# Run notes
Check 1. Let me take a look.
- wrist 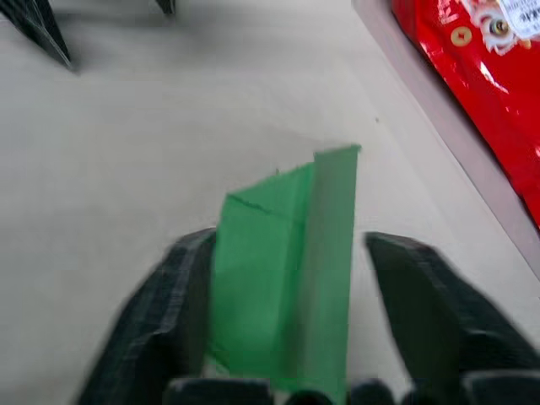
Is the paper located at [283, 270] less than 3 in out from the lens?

No

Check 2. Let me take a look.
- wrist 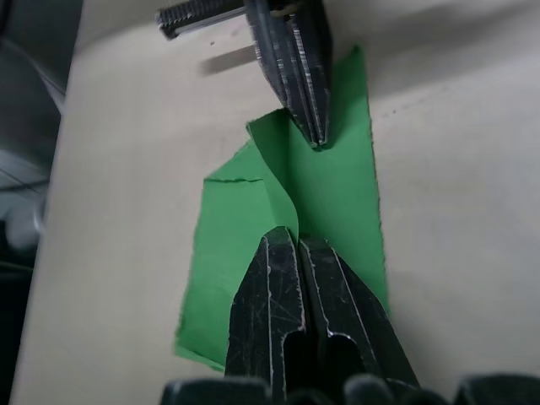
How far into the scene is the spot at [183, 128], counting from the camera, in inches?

6.0 in

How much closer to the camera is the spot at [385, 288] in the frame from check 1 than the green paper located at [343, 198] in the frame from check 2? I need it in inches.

0.8 in

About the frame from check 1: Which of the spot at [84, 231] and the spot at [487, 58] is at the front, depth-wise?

The spot at [84, 231]

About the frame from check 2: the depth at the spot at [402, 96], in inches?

5.1 in

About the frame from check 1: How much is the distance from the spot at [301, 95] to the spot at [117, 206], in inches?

4.5 in

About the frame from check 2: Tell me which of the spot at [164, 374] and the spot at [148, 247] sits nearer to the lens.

The spot at [164, 374]

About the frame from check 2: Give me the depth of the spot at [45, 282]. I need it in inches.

5.2 in

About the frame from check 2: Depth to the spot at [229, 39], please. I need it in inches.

6.7 in

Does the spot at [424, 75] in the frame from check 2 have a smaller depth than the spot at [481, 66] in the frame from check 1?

Yes

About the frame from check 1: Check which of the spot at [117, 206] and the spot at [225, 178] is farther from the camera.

The spot at [225, 178]

